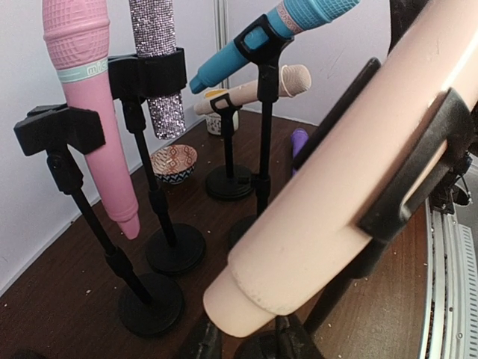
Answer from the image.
### Which side edge of the image is the purple microphone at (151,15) not close to, left or right?
right

### If the purple microphone slid straight toward the gripper, which way would it move across this image, left or right?
right

